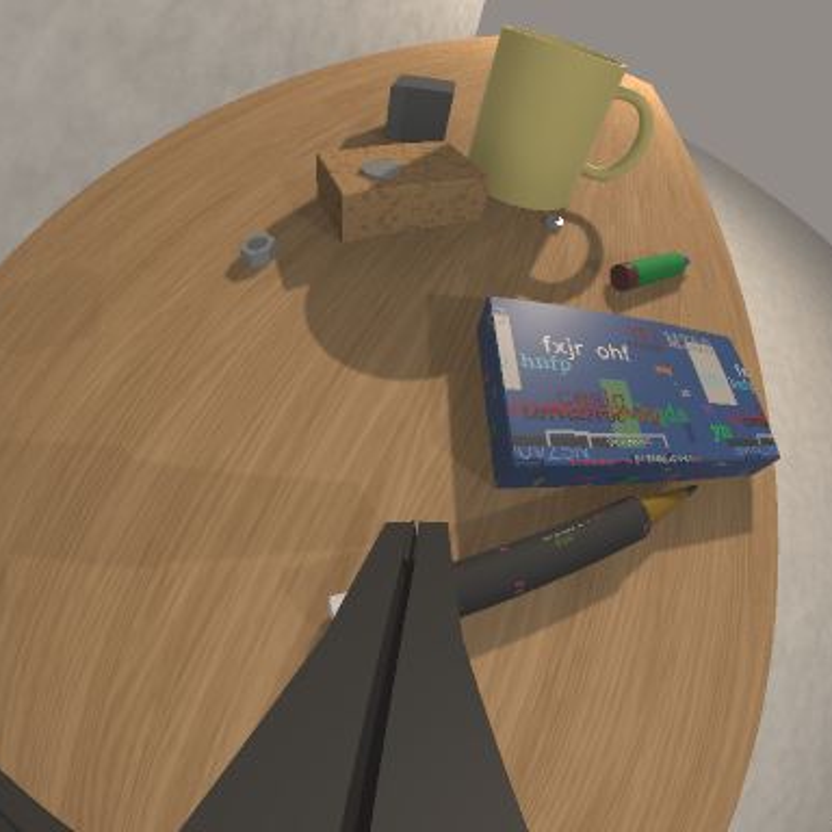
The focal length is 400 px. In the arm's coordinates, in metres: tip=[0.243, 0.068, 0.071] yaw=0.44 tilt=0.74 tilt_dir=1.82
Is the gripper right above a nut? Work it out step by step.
Nut: at (258, 256)
Going straight down, the gripper lands at: (413, 553)
Gap right in the image ≈ -0.083 m
Gap up in the image ≈ 0.124 m
Image right, in the arm's axes = (cos(yaw), sin(yaw)) = (cos(0.44), sin(0.44)) = (0.905, 0.426)
Image up, in the arm's axes = (-sin(yaw), cos(yaw)) = (-0.426, 0.905)
Move = gap right × image right + gap up × image up = -0.083 × (0.905, 0.426) + 0.124 × (-0.426, 0.905) = (-0.128, 0.077) m
New position = tip + move = (0.243, 0.068) + (-0.128, 0.077) = (0.115, 0.145) m
Distance to move = √((-0.128)² + 0.077²) = 0.149 m
Lined up (within 0.02 m)? 0.149 ≥ 0.02, so no
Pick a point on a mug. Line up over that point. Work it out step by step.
Mug: at (549, 118)
Going straight down, the gripper lands at: (413, 553)
Gap right in the image ≈ 0.054 m
Gap up in the image ≈ 0.212 m
Image right, in the arm's axes = (cos(yaw), sin(yaw)) = (cos(0.44), sin(0.44)) = (0.905, 0.426)
Image up, in the arm's axes = (-sin(yaw), cos(yaw)) = (-0.426, 0.905)
Move = gap right × image right + gap up × image up = 0.054 × (0.905, 0.426) + 0.212 × (-0.426, 0.905) = (-0.041, 0.215) m
New position = tip + move = (0.243, 0.068) + (-0.041, 0.215) = (0.202, 0.283) m
Distance to move = √((-0.041)² + 0.215²) = 0.219 m
Lined up before the move (within 0.02 m)? 0.219 ≥ 0.02, so no
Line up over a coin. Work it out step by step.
Coin: at (382, 170)
Going straight down, the gripper lands at: (413, 553)
Gap right in the image ≈ -0.031 m
Gap up in the image ≈ 0.171 m
Image right, in the arm's axes = (cos(yaw), sin(yaw)) = (cos(0.44), sin(0.44)) = (0.905, 0.426)
Image up, in the arm's axes = (-sin(yaw), cos(yaw)) = (-0.426, 0.905)
Move = gap right × image right + gap up × image up = -0.031 × (0.905, 0.426) + 0.171 × (-0.426, 0.905) = (-0.101, 0.142) m
New position = tip + move = (0.243, 0.068) + (-0.101, 0.142) = (0.142, 0.210) m
Distance to move = √((-0.101)² + 0.142²) = 0.174 m
Lined up before the move (within 0.02 m)? 0.174 ≥ 0.02, so no
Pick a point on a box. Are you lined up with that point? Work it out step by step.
Box: at (614, 399)
Going straight down, the gripper lands at: (413, 553)
Gap right in the image ≈ 0.069 m
Gap up in the image ≈ 0.052 m
Image right, in the arm's axes = (cos(yaw), sin(yaw)) = (cos(0.44), sin(0.44)) = (0.905, 0.426)
Image up, in the arm's axes = (-sin(yaw), cos(yaw)) = (-0.426, 0.905)
Move = gap right × image right + gap up × image up = 0.069 × (0.905, 0.426) + 0.052 × (-0.426, 0.905) = (0.040, 0.076) m
New position = tip + move = (0.243, 0.068) + (0.040, 0.076) = (0.283, 0.144) m
Distance to move = √(0.040² + 0.076²) = 0.086 m
Lined up (within 0.02 m)? 0.086 ≥ 0.02, so no
